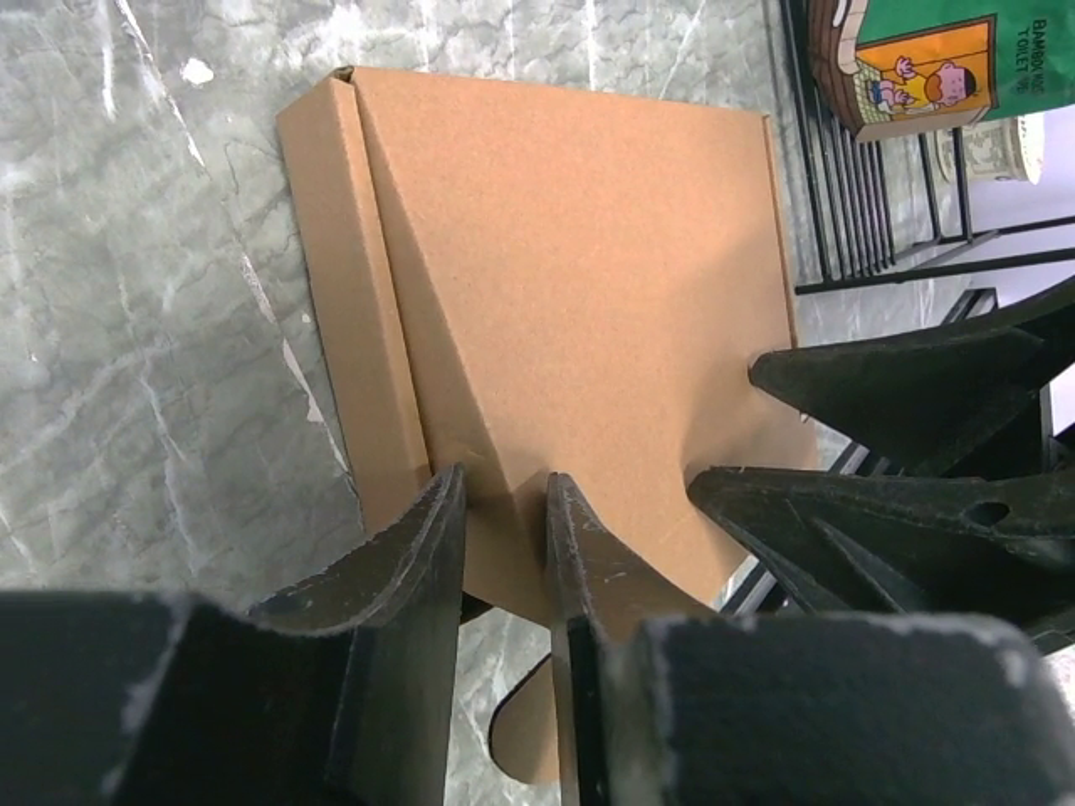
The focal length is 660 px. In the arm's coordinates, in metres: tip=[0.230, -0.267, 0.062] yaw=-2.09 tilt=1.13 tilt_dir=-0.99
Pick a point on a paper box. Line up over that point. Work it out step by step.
Paper box: at (550, 272)
Where the gripper would land: (505, 485)
Offset right in the picture ≈ 0.019 m
Offset up in the picture ≈ 0.053 m
Picture right, in the arm's axes = (cos(yaw), sin(yaw)) = (cos(-2.09), sin(-2.09)) = (-0.496, -0.868)
Picture up, in the arm's axes = (-sin(yaw), cos(yaw)) = (0.868, -0.496)
Move = offset right * picture right + offset up * picture up = 0.019 * (-0.496, -0.868) + 0.053 * (0.868, -0.496) = (0.037, -0.043) m
Target = tip + move = (0.230, -0.267) + (0.037, -0.043) = (0.267, -0.310) m
Length of the move = sqrt(0.037^2 + (-0.043)^2) = 0.057 m
Lined up before the move (within 0.02 m)? 0.057 >= 0.02, so no
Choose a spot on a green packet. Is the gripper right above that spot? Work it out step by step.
Green packet: at (901, 68)
Where the gripper would land: (505, 485)
Offset right in the picture ≈ 0.226 m
Offset up in the picture ≈ 0.187 m
Picture right, in the arm's axes = (cos(yaw), sin(yaw)) = (cos(-2.09), sin(-2.09)) = (-0.496, -0.868)
Picture up, in the arm's axes = (-sin(yaw), cos(yaw)) = (0.868, -0.496)
Move = offset right * picture right + offset up * picture up = 0.226 * (-0.496, -0.868) + 0.187 * (0.868, -0.496) = (0.050, -0.289) m
Target = tip + move = (0.230, -0.267) + (0.050, -0.289) = (0.280, -0.556) m
Length of the move = sqrt(0.050^2 + (-0.289)^2) = 0.293 m
Lined up (within 0.02 m)? 0.293 >= 0.02, so no
